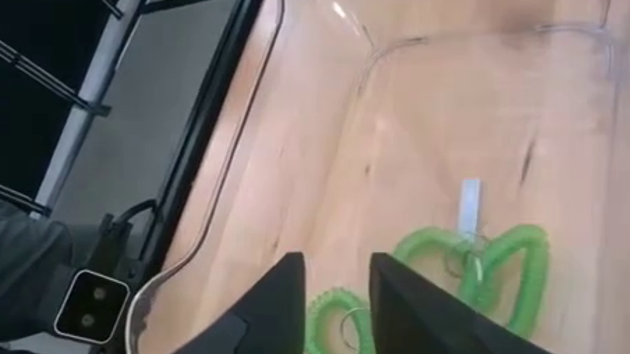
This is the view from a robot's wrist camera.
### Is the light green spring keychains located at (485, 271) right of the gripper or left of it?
Right

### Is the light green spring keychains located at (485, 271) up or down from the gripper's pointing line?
Down

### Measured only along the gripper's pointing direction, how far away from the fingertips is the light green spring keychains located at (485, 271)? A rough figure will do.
About 4 in

